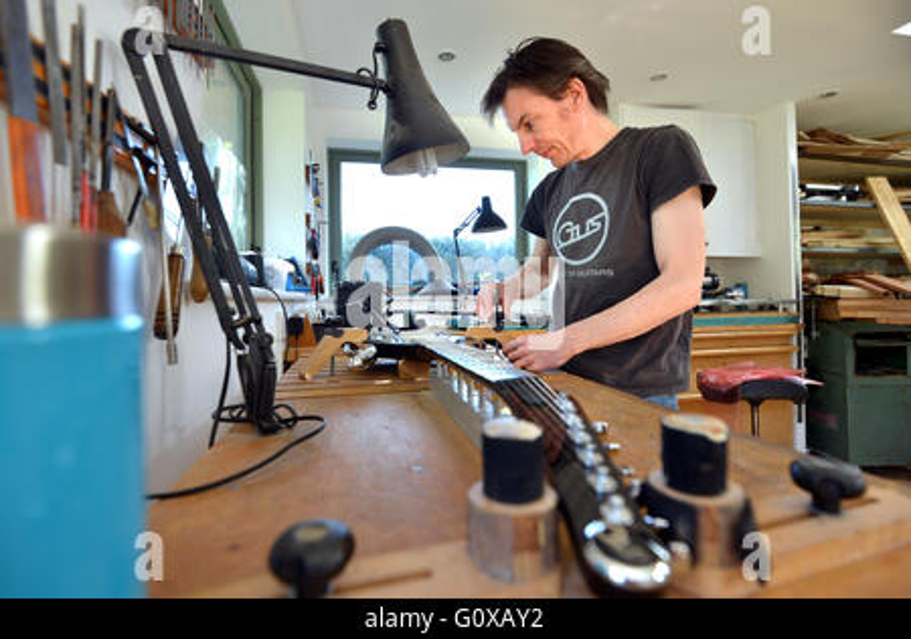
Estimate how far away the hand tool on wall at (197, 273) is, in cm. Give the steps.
Endpoints: (213, 169), (200, 303)
Actual span ≈ 26.6 cm
Span in pixels = √((213 - 200)² + (303 - 169)²) = 135 px
Focal length ≈ 420 px
Depth = focal length · actual span / span in pixels = 420 · 26.6 / 135 = 82.8 cm
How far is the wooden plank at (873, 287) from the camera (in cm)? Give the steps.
Endpoints: (847, 277), (892, 296)
Actual span ≈ 30.7 cm
Span in pixels = √((892 - 847)² + (296 - 277)²) = 49 px
Depth = focal length · actual span / span in pixels = 420 · 30.7 / 49 = 263.1 cm
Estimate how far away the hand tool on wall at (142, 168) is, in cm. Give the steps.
Endpoints: (122, 111), (129, 226)
Actual span ≈ 17.6 cm
Span in pixels = √((129 - 122)² + (226 - 111)²) = 115 px
Depth = focal length · actual span / span in pixels = 420 · 17.6 / 115 = 64.3 cm
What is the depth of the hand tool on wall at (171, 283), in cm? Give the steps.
Endpoints: (181, 220), (169, 364)
Actual span ≈ 23.8 cm
Span in pixels = √((181 - 169)² + (364 - 220)²) = 144 px
Depth = focal length · actual span / span in pixels = 420 · 23.8 / 144 = 69.4 cm
